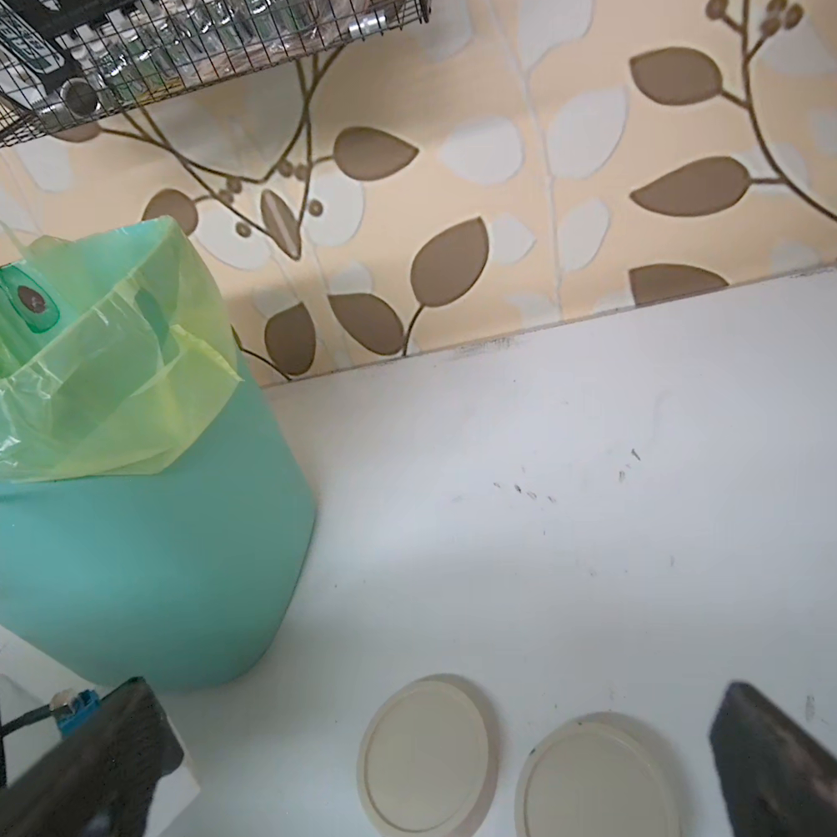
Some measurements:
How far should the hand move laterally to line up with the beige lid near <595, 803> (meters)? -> Right by 0.085 meters.
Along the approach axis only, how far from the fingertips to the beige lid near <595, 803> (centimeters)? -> About 11.0 centimeters.
